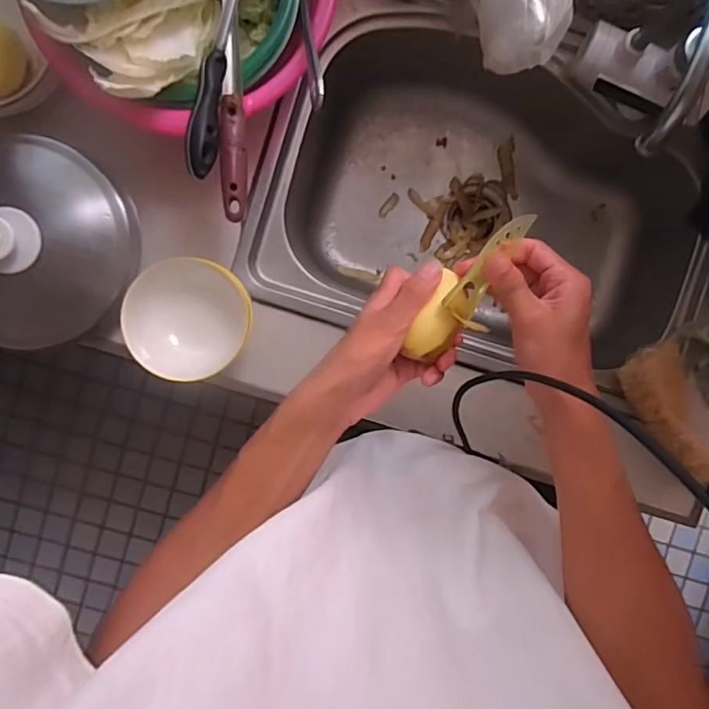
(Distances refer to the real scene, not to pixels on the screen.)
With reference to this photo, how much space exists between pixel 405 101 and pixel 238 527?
65.0 cm

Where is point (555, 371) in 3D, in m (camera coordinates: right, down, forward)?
(0.149, 0.011, 0.381)

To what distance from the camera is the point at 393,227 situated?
0.823 metres

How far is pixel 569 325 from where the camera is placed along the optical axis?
1.257 ft

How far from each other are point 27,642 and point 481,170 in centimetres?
76.2

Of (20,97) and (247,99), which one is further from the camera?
(20,97)

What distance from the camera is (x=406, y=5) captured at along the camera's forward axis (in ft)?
2.003

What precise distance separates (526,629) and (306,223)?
585 mm

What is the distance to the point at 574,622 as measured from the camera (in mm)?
378

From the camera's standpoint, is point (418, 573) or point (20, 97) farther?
point (20, 97)

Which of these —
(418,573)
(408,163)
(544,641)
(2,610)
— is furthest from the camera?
(408,163)

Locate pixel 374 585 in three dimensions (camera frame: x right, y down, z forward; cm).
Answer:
(1.5, 15.7, 37.9)

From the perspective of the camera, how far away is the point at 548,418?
41.4 cm

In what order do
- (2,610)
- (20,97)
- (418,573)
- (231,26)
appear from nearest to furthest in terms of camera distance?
(2,610), (418,573), (231,26), (20,97)

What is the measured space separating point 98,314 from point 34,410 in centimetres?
99.2

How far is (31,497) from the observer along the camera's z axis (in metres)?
1.496

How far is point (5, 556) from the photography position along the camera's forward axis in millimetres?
1459

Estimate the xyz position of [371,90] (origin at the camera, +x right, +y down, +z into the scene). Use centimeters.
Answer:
(2.7, -38.8, 75.8)

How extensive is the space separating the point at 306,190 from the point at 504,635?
0.595 m

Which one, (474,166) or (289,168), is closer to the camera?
(289,168)

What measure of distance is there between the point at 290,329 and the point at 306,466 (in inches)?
10.93

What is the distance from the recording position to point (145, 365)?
0.577 m

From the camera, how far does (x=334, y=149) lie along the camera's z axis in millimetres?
765
